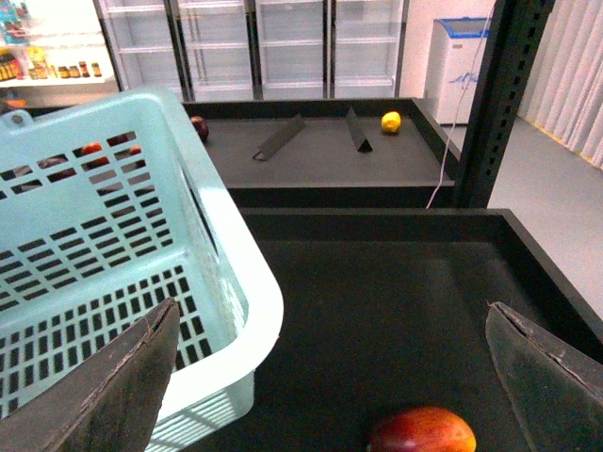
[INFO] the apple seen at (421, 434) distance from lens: 40.7cm.
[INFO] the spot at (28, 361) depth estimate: 37.5cm.
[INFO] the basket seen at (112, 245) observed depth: 39.6cm.
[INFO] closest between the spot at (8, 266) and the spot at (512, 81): The spot at (8, 266).
